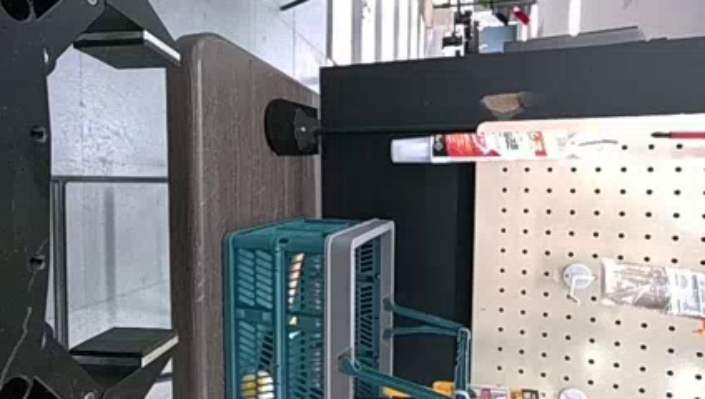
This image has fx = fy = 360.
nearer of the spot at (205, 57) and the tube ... the spot at (205, 57)
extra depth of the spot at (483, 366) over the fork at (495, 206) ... not found
